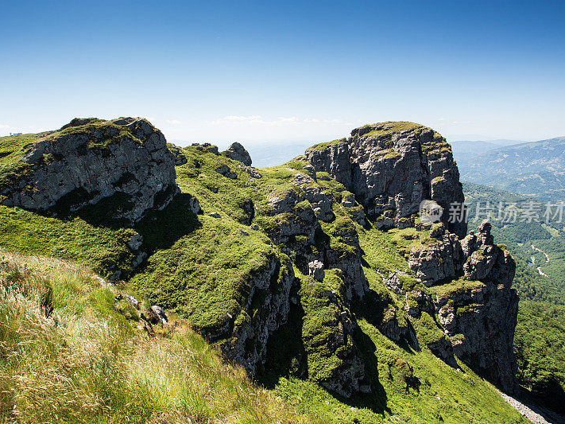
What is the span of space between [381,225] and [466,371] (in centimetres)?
3774

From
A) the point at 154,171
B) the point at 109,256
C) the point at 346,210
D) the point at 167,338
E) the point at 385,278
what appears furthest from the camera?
the point at 346,210

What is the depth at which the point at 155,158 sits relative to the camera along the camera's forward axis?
35204 mm

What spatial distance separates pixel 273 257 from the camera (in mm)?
31358

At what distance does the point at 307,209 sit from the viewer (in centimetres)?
4686

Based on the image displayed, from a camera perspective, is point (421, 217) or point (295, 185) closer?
point (295, 185)

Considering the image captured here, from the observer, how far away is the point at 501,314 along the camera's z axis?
58118mm

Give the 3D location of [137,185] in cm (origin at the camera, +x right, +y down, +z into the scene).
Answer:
(-1835, -332, 3213)

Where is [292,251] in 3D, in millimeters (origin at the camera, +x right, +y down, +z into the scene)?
(1700, 6654, 42950)

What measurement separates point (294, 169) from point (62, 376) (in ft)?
242

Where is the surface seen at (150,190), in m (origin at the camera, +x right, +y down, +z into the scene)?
(-17.14, -2.78, 32.93)

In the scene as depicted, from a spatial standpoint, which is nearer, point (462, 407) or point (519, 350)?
point (462, 407)

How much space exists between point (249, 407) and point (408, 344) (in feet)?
160

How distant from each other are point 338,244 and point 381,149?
148 ft

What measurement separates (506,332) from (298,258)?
54453mm

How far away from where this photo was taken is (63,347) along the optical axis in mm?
4267

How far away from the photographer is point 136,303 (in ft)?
35.5

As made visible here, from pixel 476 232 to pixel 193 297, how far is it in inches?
2778

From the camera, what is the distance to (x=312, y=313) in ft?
102

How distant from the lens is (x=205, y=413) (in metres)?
4.39

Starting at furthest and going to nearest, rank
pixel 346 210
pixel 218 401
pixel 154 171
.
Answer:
pixel 346 210 > pixel 154 171 > pixel 218 401

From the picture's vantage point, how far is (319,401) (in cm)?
2411

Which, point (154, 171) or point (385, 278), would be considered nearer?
point (154, 171)
